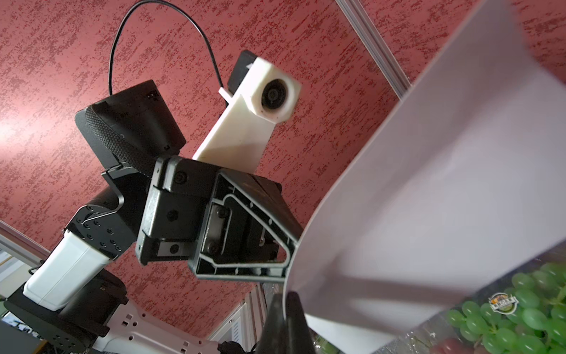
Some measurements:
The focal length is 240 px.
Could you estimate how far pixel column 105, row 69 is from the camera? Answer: 57.3 centimeters
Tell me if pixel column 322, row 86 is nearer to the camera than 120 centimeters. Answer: yes
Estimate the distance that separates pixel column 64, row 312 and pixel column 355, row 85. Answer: 78.0 centimeters
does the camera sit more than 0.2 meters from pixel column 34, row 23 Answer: yes
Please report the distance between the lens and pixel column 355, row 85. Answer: 71.8 centimeters
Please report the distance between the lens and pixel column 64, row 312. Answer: 32.8 centimeters
